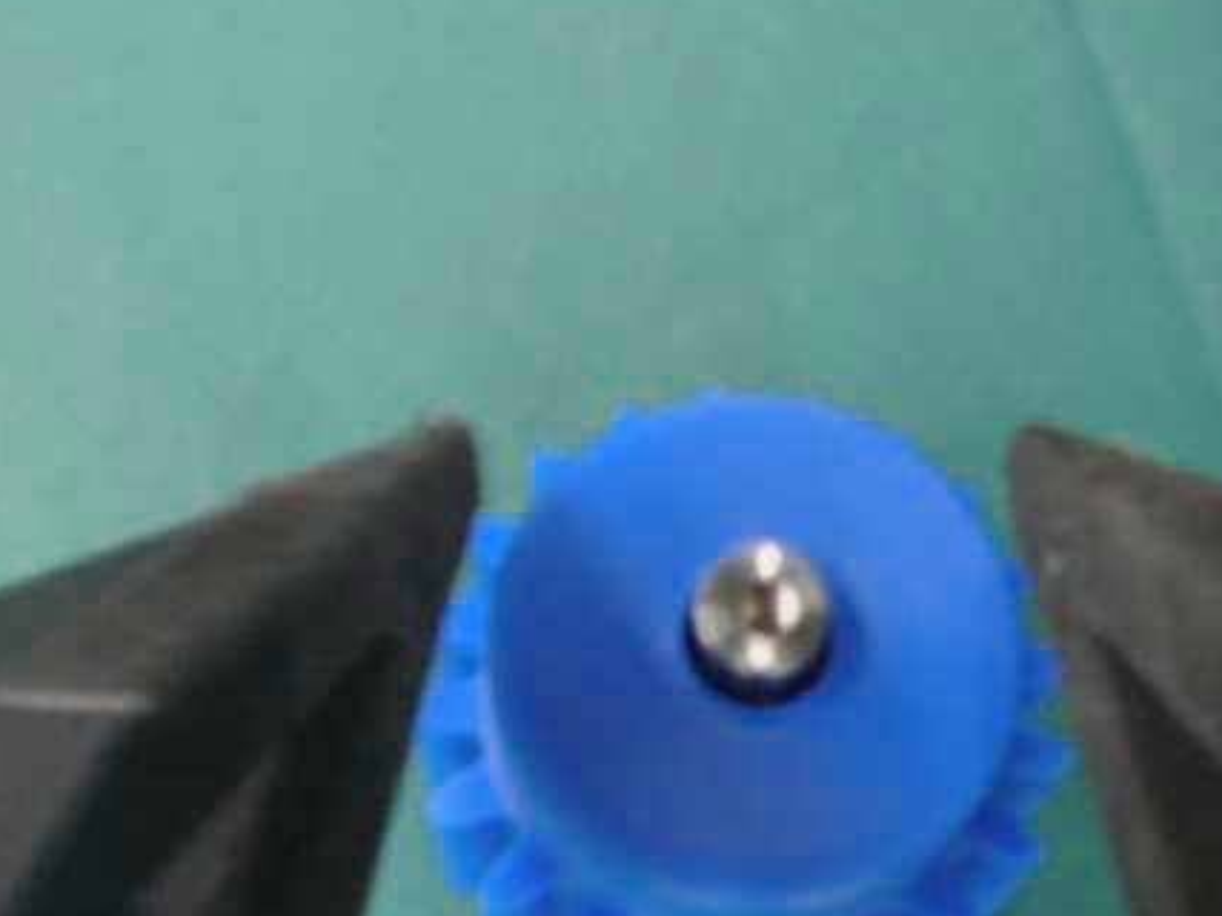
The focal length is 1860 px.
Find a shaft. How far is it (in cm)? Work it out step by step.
Pixel: (759, 605)
Edges: (704, 681), (815, 569)
Apparent size = sqrt((815 - 704)^2 + (681 - 569)^2) = 158 px
Physical size: about 1.4 cm
Depth = focal length * physical size / apparent size = 1860 * 1.4 / 158 = 16.5 cm
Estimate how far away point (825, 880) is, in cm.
15.7
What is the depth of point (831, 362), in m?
0.232
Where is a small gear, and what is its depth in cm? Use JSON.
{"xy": [751, 691], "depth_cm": 16.2}
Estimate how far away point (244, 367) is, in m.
0.225
